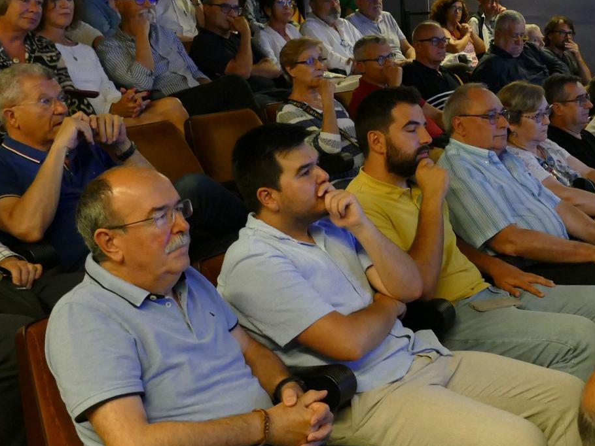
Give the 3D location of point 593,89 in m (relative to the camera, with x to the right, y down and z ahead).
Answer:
(1.59, -0.72, 4.75)

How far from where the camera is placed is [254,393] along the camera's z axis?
1958 millimetres

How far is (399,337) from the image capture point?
231cm

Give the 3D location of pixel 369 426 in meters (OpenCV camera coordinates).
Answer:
(0.17, 0.46, 2.13)

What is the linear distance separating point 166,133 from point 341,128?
889 millimetres

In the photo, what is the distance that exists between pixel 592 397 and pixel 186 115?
2899mm

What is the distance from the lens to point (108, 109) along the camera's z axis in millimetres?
3933

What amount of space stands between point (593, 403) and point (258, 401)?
2.53 ft

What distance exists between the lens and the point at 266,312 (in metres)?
2.15

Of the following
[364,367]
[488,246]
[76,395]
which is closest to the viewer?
[76,395]

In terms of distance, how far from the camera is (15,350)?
2202mm

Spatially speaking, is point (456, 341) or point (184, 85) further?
point (184, 85)

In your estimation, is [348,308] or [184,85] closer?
[348,308]

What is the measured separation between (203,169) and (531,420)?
1978 mm

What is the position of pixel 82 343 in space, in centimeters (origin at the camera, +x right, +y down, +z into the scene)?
(-38, 21, 175)

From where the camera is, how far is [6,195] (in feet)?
8.88

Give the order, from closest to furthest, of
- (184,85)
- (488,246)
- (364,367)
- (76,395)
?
(76,395), (364,367), (488,246), (184,85)

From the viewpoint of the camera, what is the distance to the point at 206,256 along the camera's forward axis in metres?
2.95

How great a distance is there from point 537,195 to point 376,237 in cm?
119

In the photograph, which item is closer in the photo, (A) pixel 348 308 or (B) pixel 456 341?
(A) pixel 348 308

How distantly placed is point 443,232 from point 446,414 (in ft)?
2.32

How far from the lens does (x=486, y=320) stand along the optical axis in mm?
2691

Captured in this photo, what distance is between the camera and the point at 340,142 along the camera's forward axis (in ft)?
12.6
